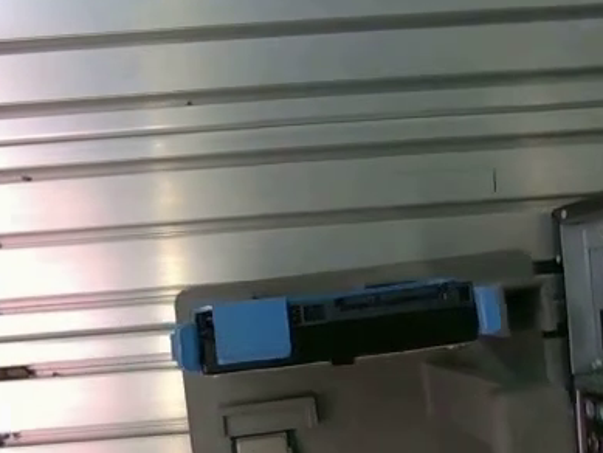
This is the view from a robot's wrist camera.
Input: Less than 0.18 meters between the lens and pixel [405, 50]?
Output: no
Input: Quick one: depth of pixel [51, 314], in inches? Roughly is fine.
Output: about 14 inches
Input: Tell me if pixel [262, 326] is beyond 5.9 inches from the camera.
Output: yes
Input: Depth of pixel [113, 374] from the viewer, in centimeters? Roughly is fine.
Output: about 36 centimeters
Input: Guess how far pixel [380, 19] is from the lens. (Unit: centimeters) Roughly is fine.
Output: about 40 centimeters
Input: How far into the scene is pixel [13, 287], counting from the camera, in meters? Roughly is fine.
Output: about 0.37 meters
